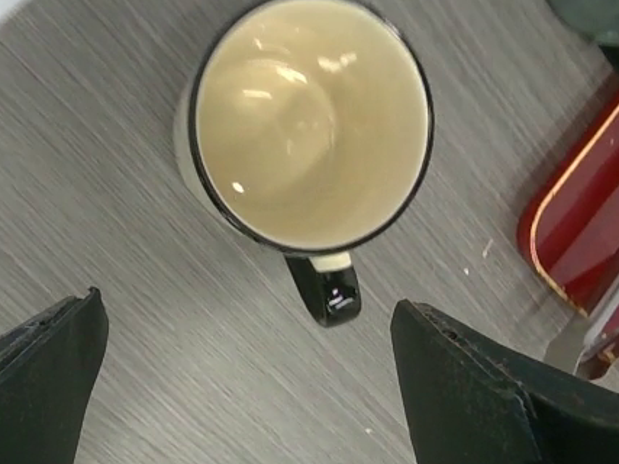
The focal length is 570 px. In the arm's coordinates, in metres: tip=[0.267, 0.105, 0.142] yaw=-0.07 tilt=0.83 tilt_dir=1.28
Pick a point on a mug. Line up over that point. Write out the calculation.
Mug: pixel (303, 129)
Spot straight below the gripper: (186, 265)
Error right in the picture ≈ 0.055 m
Error up in the picture ≈ 0.065 m
Picture right, in the arm's axes = (cos(yaw), sin(yaw)) = (cos(-0.07), sin(-0.07)) = (0.998, -0.070)
Picture up, in the arm's axes = (-sin(yaw), cos(yaw)) = (0.070, 0.998)
Move = error right × picture right + error up × picture up = 0.055 × (0.998, -0.070) + 0.065 × (0.070, 0.998) = (0.059, 0.061) m
Target = tip + move = (0.267, 0.105) + (0.059, 0.061) = (0.326, 0.166) m
Distance to move = √(0.059² + 0.061²) = 0.085 m
Already lined up (within 0.02 m)? 0.085 ≥ 0.02, so no
